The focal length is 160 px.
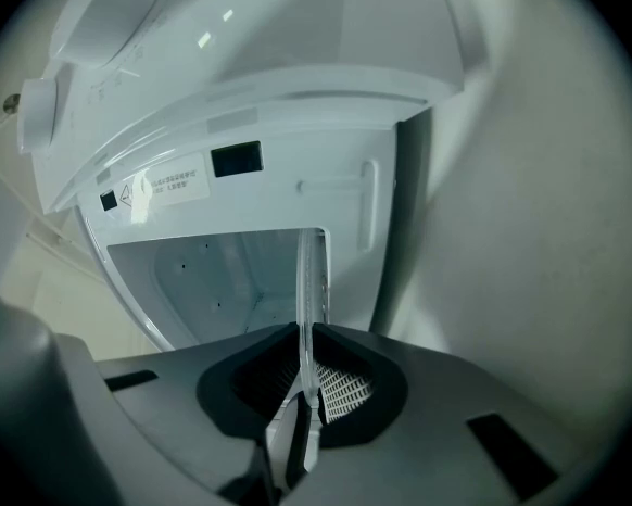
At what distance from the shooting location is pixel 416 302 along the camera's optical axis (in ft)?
0.279

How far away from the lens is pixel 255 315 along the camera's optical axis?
373mm

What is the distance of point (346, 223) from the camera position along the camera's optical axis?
0.070m

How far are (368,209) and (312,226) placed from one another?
0.084ft

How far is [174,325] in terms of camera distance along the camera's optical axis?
14.5cm

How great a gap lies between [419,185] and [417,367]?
0.085 meters

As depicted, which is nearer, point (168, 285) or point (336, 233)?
point (336, 233)

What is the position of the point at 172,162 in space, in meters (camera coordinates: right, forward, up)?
(-0.065, 0.052, 0.041)

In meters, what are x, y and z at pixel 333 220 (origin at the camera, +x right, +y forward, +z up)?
(0.008, 0.070, 0.014)

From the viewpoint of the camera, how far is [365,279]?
0.281 feet

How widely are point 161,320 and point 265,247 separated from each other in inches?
10.31

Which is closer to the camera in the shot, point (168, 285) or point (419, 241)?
point (419, 241)

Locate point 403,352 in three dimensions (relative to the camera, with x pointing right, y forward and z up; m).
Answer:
(0.042, 0.068, -0.048)

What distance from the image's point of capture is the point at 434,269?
70 mm

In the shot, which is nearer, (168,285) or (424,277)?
(424,277)

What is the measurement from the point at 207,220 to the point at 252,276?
36.2cm

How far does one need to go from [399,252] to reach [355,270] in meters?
0.037

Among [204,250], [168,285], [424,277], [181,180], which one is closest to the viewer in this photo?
[181,180]

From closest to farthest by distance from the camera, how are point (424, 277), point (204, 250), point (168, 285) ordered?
point (424, 277) < point (168, 285) < point (204, 250)

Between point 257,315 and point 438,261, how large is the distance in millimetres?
396

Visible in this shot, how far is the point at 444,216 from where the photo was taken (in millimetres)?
60

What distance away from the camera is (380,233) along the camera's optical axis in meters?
0.073

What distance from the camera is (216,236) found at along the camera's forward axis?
0.287 meters
